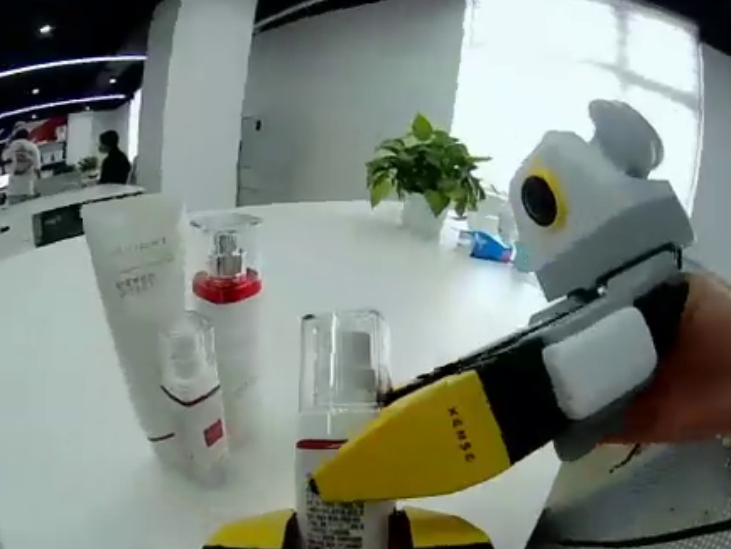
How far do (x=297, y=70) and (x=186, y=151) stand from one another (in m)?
1.342

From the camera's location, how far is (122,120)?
13.941 feet

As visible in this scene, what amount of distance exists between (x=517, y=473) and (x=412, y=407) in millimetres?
243

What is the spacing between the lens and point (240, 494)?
195mm

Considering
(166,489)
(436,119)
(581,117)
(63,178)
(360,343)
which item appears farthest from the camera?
(63,178)

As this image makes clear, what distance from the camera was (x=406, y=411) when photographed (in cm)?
7.8

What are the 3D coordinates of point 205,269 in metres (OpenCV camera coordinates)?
(-0.100, -0.006, 0.209)

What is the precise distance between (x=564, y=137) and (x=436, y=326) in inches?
15.48

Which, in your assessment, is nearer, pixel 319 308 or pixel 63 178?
pixel 319 308

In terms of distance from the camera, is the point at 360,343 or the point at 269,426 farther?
the point at 269,426

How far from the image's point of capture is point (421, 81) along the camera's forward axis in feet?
7.768

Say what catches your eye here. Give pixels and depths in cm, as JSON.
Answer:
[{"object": "red-collared bottle", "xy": [227, 313], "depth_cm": 20.5}, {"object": "potted plant", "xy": [426, 169], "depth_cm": 102.8}, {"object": "tall white tube", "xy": [139, 301], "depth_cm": 16.4}, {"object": "red label", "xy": [213, 433], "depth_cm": 18.2}]

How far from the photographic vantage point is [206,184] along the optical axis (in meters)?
2.578

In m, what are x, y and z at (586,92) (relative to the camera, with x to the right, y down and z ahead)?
(1.431, -1.278, 1.788)

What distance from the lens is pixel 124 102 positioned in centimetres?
415.7

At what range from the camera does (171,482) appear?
0.622ft

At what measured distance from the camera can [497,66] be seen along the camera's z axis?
2.102 m

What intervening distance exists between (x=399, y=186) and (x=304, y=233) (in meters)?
0.388
